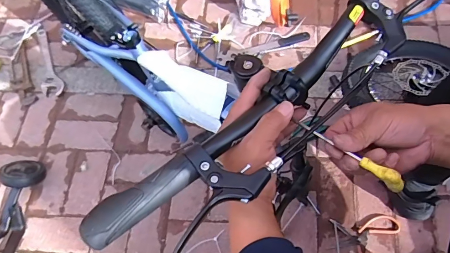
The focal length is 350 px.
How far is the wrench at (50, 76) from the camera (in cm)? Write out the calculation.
Opposite edges: (43, 28), (49, 96)
Physical size across the view ~ 22.7 cm
Apparent size = sqrt((49 - 43)**2 + (96 - 28)**2) = 68 px
Distance from the camera = focal length * physical size / apparent size = 350 * 22.7 / 68 = 116.8 cm
